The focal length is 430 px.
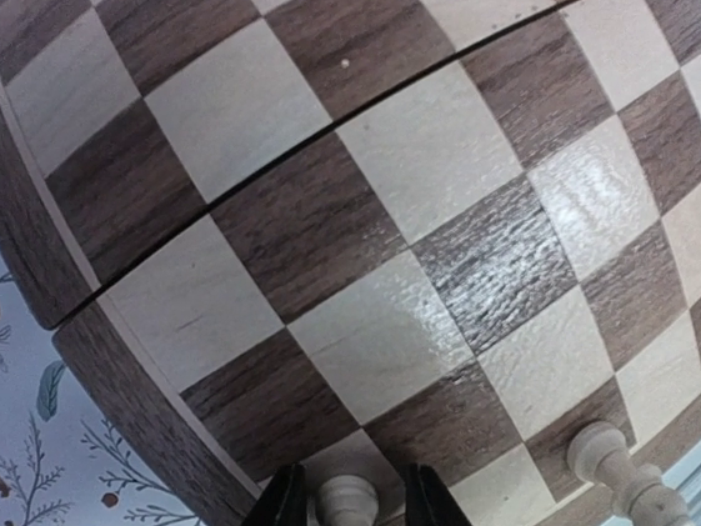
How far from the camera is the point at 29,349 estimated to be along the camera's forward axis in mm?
111

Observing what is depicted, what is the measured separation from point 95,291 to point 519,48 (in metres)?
0.11

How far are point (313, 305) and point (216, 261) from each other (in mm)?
22

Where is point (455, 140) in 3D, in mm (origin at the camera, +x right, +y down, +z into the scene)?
(22, -25, 84)

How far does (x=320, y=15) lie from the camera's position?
79 mm

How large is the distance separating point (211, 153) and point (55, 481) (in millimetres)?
138

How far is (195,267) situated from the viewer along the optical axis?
3.36 inches

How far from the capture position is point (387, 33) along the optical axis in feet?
0.26

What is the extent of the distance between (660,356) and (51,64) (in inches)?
6.88

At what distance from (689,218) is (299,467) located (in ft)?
0.39

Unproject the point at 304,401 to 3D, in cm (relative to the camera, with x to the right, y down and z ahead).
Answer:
(-1.0, 3.1, 9.1)

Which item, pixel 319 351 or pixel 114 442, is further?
pixel 114 442

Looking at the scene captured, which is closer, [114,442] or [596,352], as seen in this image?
[596,352]

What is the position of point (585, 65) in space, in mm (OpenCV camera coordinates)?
(55, -47, 83)

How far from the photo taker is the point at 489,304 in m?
0.09

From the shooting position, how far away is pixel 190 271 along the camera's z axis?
0.280ft

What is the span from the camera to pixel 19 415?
11.5 cm

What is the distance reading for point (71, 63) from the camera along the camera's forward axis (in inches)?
3.03

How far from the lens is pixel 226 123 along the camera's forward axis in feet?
0.27

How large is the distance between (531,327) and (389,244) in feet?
0.13
